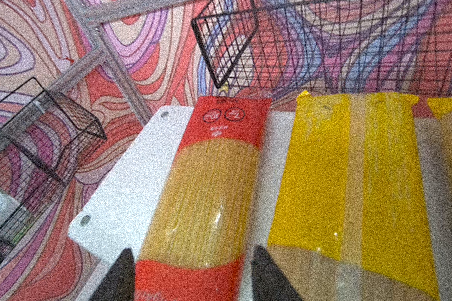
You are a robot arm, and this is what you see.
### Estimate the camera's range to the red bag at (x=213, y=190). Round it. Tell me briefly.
The camera is 8 inches from the red bag at (x=213, y=190).

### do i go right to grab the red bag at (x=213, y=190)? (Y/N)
Y

